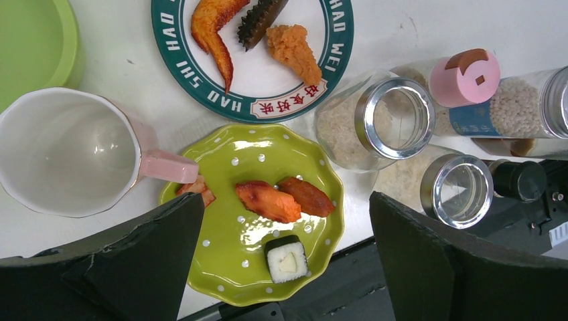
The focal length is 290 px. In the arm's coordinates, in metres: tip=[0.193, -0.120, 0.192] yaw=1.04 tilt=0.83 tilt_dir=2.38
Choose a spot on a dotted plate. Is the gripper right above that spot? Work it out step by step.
Dotted plate: pixel (245, 153)
Spot straight below the gripper: (249, 169)
Error right in the image: about -0.004 m
Error up in the image: about 0.019 m
Image right, in the arm's axes = (cos(yaw), sin(yaw)) = (cos(1.04), sin(1.04)) = (0.506, 0.862)
Image up, in the arm's axes = (-sin(yaw), cos(yaw)) = (-0.862, 0.506)
Move = error right * image right + error up * image up = -0.004 * (0.506, 0.862) + 0.019 * (-0.862, 0.506) = (-0.018, 0.006) m
Goal = tip + move = (0.193, -0.120) + (-0.018, 0.006) = (0.175, -0.114) m
Length of the move = sqrt((-0.018)^2 + 0.006^2) = 0.019 m
Lined up (within 0.02 m)? 0.019 < 0.02, so yes
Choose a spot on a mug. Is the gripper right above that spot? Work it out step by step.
Mug: pixel (80, 150)
Spot straight below the gripper: (249, 169)
Error right in the image: about -0.154 m
Error up in the image: about 0.022 m
Image right, in the arm's axes = (cos(yaw), sin(yaw)) = (cos(1.04), sin(1.04)) = (0.506, 0.862)
Image up, in the arm's axes = (-sin(yaw), cos(yaw)) = (-0.862, 0.506)
Move = error right * image right + error up * image up = -0.154 * (0.506, 0.862) + 0.022 * (-0.862, 0.506) = (-0.097, -0.122) m
Goal = tip + move = (0.193, -0.120) + (-0.097, -0.122) = (0.096, -0.242) m
Length of the move = sqrt((-0.097)^2 + (-0.122)^2) = 0.156 m
Lined up (within 0.02 m)? 0.156 >= 0.02, so no
